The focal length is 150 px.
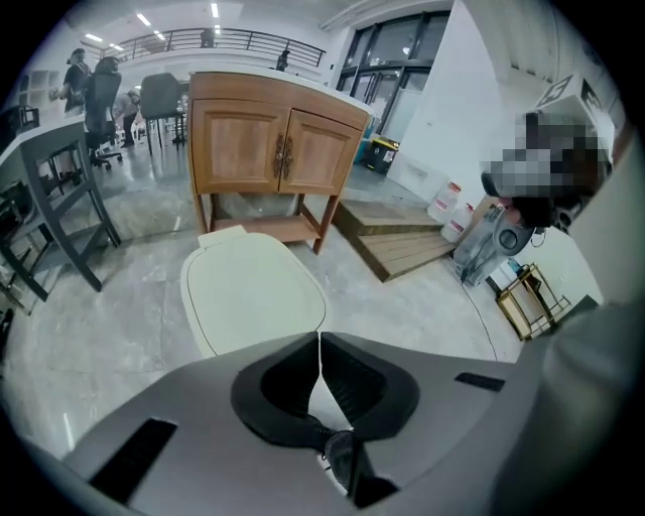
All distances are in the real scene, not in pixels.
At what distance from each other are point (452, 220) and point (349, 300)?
5.909ft

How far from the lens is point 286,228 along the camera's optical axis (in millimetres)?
819

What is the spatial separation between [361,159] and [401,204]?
1.554 m

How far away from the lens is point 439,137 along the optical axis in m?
1.603

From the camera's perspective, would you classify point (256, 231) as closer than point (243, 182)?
No

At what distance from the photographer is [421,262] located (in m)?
1.054

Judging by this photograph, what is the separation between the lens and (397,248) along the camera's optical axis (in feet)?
3.532

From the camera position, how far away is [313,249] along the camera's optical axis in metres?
0.934

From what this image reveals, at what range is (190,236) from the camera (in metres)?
0.753

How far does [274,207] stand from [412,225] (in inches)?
47.48

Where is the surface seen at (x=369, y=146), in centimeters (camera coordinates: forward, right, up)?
(232.6, 93.1, 204.0)

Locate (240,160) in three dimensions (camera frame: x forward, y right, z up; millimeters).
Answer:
(383, -236, 296)

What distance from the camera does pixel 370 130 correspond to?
204.3 centimetres

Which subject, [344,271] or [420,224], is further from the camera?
[420,224]

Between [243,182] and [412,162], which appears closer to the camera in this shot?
[243,182]

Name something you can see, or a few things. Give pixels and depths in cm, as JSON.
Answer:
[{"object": "wooden cabinet", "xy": [277, 152], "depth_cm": 41.4}]

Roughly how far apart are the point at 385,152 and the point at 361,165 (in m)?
0.487

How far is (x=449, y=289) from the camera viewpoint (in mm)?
1052
